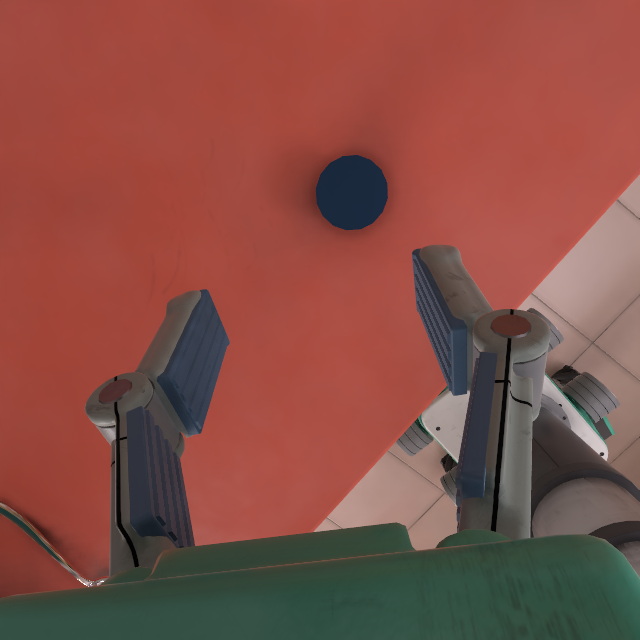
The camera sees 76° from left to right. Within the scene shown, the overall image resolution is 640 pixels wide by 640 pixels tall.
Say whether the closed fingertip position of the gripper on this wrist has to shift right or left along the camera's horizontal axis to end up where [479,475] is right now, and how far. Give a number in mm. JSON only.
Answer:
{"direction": "right", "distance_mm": 26}

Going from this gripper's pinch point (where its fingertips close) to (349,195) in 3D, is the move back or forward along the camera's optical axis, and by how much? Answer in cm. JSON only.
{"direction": "forward", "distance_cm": 8.7}

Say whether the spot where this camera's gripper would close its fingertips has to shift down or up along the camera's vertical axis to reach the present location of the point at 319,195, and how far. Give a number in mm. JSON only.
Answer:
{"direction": "up", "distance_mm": 64}

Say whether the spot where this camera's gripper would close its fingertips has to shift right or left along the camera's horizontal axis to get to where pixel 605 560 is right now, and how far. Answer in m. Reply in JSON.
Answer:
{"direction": "right", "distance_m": 0.028}

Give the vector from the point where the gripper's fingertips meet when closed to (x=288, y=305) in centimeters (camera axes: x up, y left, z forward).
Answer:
(0.7, 1.8, 13.0)

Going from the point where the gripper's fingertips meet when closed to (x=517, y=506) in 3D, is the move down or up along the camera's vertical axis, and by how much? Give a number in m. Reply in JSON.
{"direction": "down", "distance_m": 0.030}

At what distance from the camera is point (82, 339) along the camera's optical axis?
0.889 feet

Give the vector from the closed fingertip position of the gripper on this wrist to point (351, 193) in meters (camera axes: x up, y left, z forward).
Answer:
(0.065, -0.018, 0.087)

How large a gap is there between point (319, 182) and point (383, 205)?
0.04 meters

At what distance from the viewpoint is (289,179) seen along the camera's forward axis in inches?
9.46

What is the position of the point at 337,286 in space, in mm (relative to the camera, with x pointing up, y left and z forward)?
(21, -11, 253)

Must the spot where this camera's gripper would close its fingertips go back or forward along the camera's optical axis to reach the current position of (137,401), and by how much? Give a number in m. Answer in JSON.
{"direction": "back", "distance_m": 0.035}

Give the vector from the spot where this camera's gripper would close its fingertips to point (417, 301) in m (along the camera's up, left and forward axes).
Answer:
(0.004, -0.033, 0.005)

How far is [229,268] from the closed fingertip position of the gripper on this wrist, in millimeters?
142

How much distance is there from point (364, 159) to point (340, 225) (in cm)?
3.5

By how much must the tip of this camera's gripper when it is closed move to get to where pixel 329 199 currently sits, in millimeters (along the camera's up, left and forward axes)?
(62, -7, 88)

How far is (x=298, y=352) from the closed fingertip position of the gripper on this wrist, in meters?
0.14

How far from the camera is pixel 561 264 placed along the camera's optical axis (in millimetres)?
1089

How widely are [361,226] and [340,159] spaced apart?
36 millimetres

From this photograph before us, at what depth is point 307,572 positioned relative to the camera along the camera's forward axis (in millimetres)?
42
